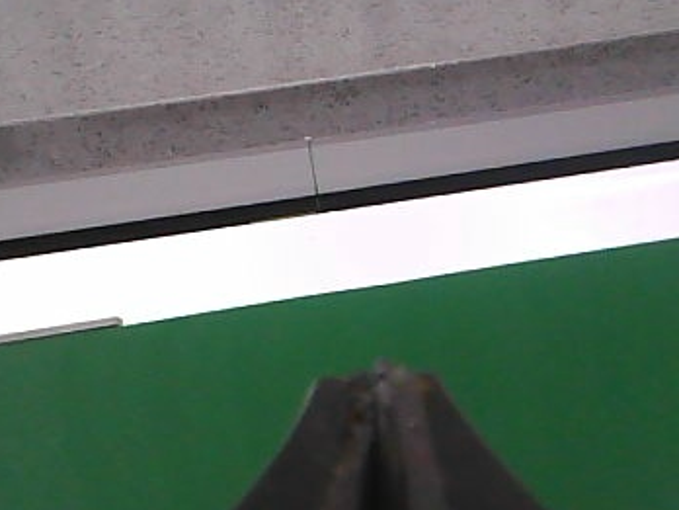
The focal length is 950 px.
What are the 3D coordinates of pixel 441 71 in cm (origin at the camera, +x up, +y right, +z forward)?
(10.9, 6.1, 56.5)

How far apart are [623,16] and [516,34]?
68mm

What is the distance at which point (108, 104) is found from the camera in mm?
567

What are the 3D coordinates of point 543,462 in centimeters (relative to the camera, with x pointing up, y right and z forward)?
(-7.6, 7.6, 35.6)

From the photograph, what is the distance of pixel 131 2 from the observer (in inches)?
27.14

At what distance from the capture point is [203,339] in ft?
1.421

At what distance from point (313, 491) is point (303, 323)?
34.6 centimetres

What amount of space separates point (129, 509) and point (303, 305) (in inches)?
4.83

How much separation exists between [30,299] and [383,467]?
51.1cm

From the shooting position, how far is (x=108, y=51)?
2.051ft

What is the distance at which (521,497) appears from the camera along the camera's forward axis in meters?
0.086

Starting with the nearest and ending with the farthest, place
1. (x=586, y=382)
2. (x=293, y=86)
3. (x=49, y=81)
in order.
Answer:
(x=586, y=382), (x=293, y=86), (x=49, y=81)

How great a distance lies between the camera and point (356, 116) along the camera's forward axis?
0.581m

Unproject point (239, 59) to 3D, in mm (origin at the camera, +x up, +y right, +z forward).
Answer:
(122, -63, 596)

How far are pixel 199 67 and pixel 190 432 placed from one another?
0.915 feet

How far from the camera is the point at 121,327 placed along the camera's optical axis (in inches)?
17.53

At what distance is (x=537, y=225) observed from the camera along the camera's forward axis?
0.581m

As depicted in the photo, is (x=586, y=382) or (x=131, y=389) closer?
(x=586, y=382)

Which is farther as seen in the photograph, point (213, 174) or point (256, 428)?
point (213, 174)

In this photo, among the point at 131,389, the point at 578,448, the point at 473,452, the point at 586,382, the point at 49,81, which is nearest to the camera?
the point at 473,452

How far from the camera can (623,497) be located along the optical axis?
0.339 metres

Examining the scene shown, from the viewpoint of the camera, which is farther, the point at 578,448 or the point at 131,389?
the point at 131,389

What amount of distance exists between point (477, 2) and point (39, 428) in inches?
15.35
